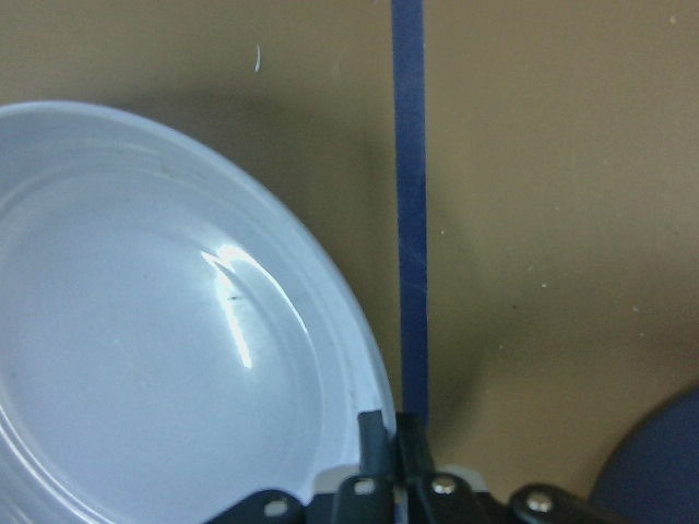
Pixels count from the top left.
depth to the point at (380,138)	17 centimetres
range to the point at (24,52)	17 centimetres
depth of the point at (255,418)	19 centimetres
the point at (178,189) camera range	16 centimetres
